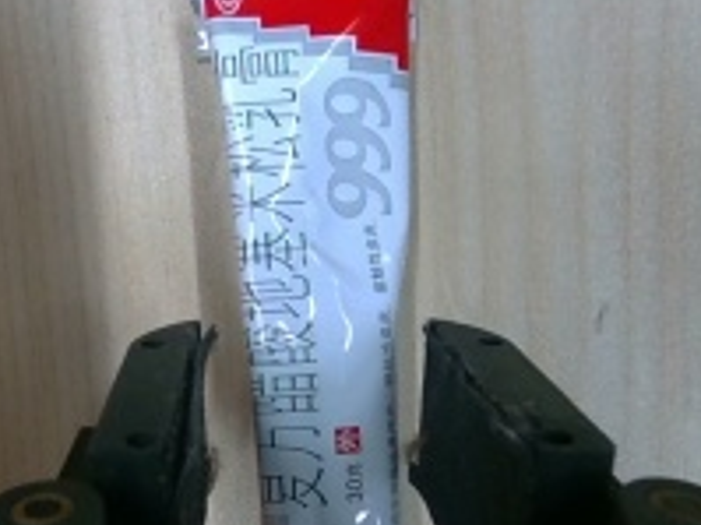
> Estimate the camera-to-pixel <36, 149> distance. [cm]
12.2 centimetres
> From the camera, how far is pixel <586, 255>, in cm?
12.6 centimetres
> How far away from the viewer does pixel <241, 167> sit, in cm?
10.9 centimetres
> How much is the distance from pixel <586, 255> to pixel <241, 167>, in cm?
5.6 centimetres
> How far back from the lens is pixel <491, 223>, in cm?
12.5 centimetres
